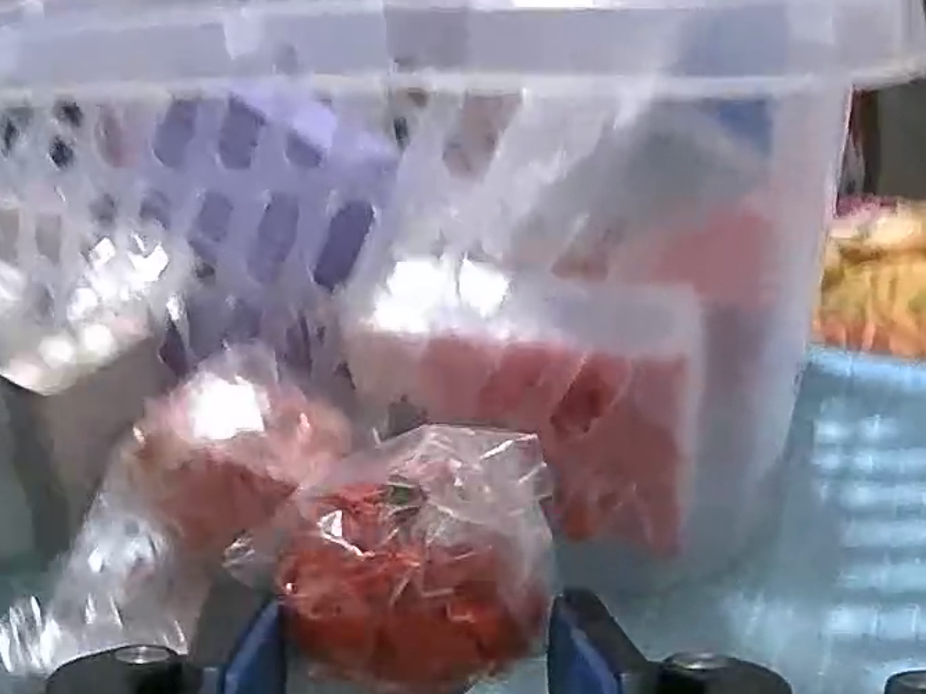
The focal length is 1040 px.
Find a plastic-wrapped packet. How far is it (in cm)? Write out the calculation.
Position in the image: (411, 570)
Endpoints: (290, 639), (542, 502)
Size in the image = sqrt((542 - 290)^2 + (639 - 502)^2) = 287 px
Actual size ≈ 3.9 cm
Distance from the camera = focal length * actual size / size in the image = 1040 * 3.9 / 287 = 14.1 cm
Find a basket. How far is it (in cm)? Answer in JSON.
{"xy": [310, 114], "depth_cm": 19.2}
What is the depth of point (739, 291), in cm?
18.8
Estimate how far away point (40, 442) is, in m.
0.219
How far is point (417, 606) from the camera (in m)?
0.126
